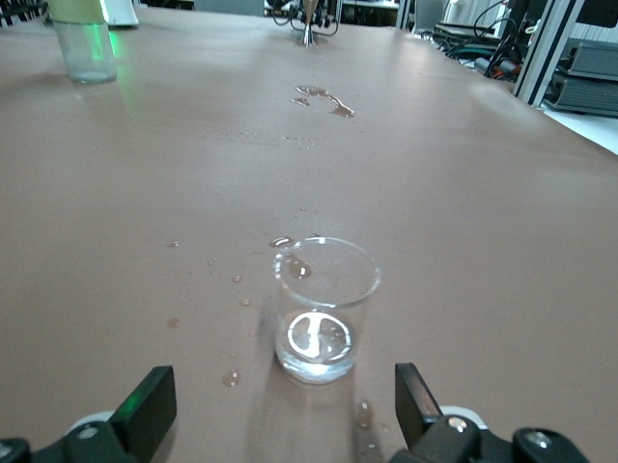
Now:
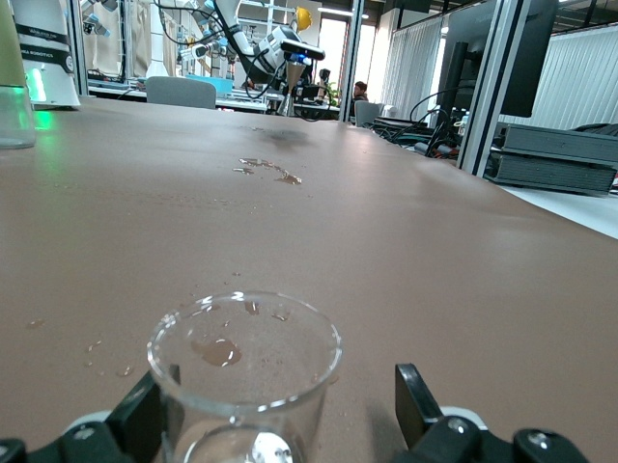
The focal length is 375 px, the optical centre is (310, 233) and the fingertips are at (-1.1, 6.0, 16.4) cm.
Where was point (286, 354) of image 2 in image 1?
[343, 276]
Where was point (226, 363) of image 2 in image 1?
[301, 276]
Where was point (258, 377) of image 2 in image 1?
[324, 288]
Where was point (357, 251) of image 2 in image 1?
[402, 190]
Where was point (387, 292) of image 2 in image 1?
[425, 230]
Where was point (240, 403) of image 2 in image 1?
[316, 301]
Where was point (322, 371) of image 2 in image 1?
[367, 289]
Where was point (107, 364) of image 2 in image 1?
[224, 273]
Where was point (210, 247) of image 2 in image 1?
[279, 184]
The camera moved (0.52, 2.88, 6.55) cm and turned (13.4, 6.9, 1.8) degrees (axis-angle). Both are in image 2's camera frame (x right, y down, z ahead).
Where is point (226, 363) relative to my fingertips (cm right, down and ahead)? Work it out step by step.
Match in image 1: (301, 276)
Lens distortion: small
Corrected for the turn = (301, 276) rotated by (-13.4, -6.9, -1.8) degrees = (256, 371)
Disparity in x = 256 - 226 = 30 px
Pixels from centre = 256 - 310 = -54 px
Depth = (focal length × move right - pixels from centre × move ahead) / disparity = (375 × 0.52 - (-54) × 6.55) / 30 = (195 - (-353.7)) / 30 = 548.7 / 30 = 18.3 cm
Right of the camera = (x - centre x) × depth / focal length = (226 - 310) × 18.3 / 375 = -4.1 cm
Down from the camera = (y - centre y) × depth / focal length = (363 - 233) × 18.3 / 375 = 6.3 cm
Offset = (right, down, depth) - fingertips = (-4.1, 6.3, 18.3) - (-1.1, 6.0, 16.4) = (-3.0, 0.3, 1.9) cm
Between the fingers? no
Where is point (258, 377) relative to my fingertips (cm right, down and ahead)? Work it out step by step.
Match in image 1: (324, 288)
Lens distortion: small
Corrected for the turn = (324, 288) rotated by (-13.4, -6.9, -1.8) degrees = (281, 383)
Disparity in x = 281 - 258 = 23 px
Pixels from centre = 281 - 310 = -29 px
Depth = (focal length × move right - pixels from centre × move ahead) / disparity = (375 × 0.52 - (-29) × 6.55) / 23 = (195 - (-189.95)) / 23 = 384.95 / 23 = 16.7 cm
Right of the camera = (x - centre x) × depth / focal length = (258 - 310) × 16.7 / 375 = -2.3 cm
Down from the camera = (y - centre y) × depth / focal length = (377 - 233) × 16.7 / 375 = 6.4 cm
Offset = (right, down, depth) - fingertips = (-2.3, 6.4, 16.7) - (-1.1, 6.0, 16.4) = (-1.2, 0.4, 0.3) cm
Between the fingers? yes
